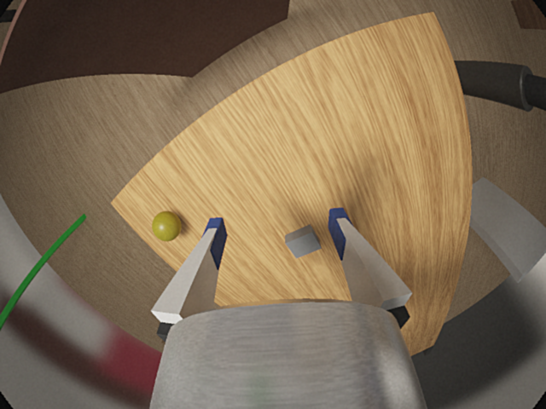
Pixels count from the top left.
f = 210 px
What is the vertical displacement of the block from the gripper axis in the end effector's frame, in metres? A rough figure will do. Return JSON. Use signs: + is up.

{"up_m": -0.11}

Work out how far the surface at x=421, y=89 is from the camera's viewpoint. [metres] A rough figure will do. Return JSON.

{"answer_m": 0.18}

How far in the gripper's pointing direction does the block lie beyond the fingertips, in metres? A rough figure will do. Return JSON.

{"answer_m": 0.11}

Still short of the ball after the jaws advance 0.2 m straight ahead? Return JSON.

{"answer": false}

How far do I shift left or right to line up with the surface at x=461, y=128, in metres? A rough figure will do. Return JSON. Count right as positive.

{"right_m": 0.27}

